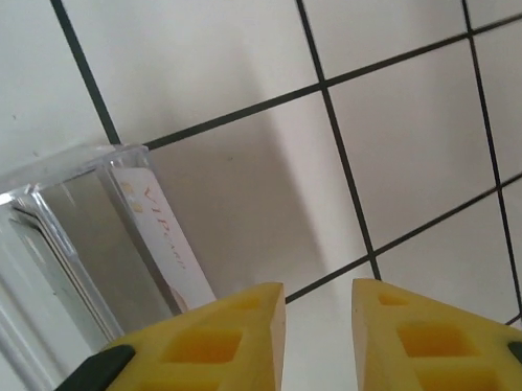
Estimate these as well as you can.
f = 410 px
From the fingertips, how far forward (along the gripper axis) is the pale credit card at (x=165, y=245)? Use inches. 1.6in
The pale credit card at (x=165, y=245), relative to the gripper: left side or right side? left
